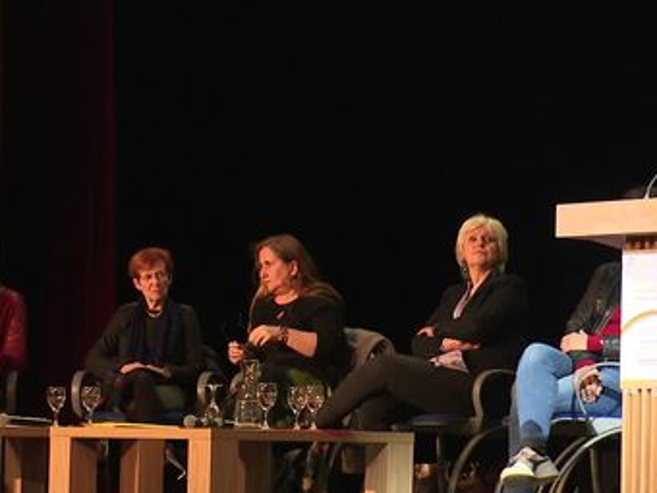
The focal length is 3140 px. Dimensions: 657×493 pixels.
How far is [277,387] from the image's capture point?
9332 mm

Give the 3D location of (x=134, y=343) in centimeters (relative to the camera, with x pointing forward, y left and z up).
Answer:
(1049, 65, -32)

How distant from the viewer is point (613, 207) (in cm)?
640

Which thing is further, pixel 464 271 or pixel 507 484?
pixel 464 271

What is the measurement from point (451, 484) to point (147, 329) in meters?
1.75

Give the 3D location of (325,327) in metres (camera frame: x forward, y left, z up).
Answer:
(9.84, 0.01, -0.25)

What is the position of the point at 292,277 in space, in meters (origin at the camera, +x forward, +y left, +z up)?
(10.13, 0.12, -0.10)

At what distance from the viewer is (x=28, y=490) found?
9.79m

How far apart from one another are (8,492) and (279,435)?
1.98m

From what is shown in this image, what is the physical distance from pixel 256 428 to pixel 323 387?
4.33 feet

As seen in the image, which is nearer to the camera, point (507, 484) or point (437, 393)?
point (507, 484)

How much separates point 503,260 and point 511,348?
353mm

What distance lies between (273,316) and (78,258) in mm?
2513

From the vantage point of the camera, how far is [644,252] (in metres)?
6.51

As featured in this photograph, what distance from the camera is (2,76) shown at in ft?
41.1

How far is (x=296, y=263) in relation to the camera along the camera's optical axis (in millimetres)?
10113

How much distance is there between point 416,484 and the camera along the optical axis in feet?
32.4

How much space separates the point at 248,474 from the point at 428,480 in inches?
62.5

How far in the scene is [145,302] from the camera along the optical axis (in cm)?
1061

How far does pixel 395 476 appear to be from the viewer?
28.2 ft

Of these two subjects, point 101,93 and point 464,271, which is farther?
point 101,93

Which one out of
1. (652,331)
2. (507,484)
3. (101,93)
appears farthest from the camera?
(101,93)

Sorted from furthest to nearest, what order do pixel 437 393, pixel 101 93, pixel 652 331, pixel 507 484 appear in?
pixel 101 93 > pixel 437 393 > pixel 507 484 > pixel 652 331
